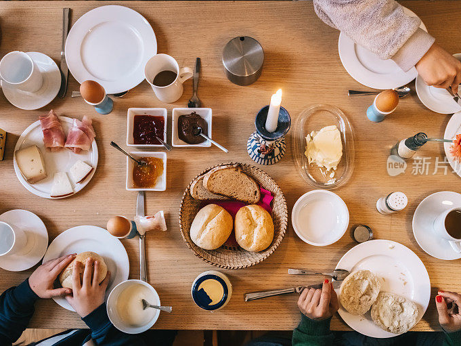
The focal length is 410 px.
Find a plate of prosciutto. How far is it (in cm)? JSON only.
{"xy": [56, 156], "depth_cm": 90.1}
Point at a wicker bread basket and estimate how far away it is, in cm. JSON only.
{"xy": [236, 253], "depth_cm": 86.3}
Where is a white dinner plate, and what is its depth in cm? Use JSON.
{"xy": [392, 278], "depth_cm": 88.1}
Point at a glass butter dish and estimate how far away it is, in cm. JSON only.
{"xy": [316, 124], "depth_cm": 92.9}
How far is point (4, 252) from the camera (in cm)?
82.6
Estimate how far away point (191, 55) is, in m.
0.948
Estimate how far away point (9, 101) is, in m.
0.913
